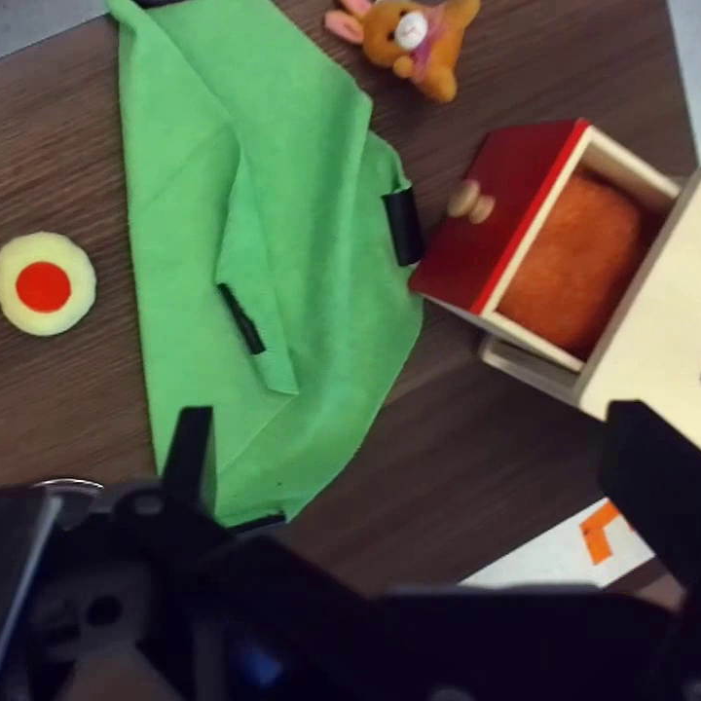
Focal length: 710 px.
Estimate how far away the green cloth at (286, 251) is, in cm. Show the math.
Actual size ≈ 15.7 cm
Opposite edges: (132, 267), (392, 241)
Size in the image = sqrt((392 - 132)^2 + (267 - 241)^2) = 261 px
Distance = focal length * actual size / size in the image = 710 * 15.7 / 261 = 42.7 cm
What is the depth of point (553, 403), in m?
0.512
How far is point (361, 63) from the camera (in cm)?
41.2
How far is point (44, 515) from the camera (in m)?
0.108
